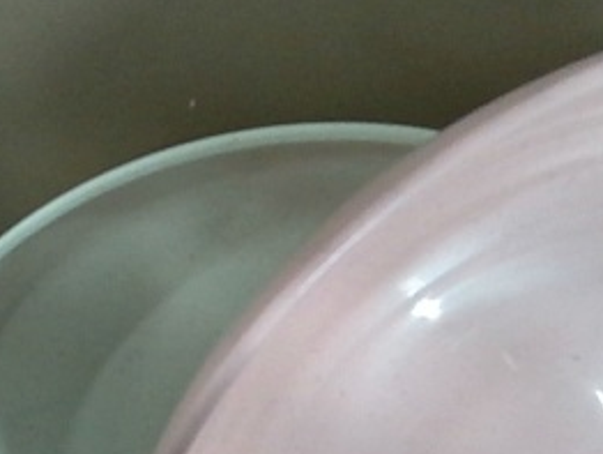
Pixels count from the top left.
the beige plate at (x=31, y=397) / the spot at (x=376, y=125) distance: 10 cm
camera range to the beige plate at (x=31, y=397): 19 cm
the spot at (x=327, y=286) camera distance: 14 cm
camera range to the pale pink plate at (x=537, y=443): 17 cm
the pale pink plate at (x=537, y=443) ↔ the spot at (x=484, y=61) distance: 8 cm
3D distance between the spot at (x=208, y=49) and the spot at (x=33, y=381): 8 cm
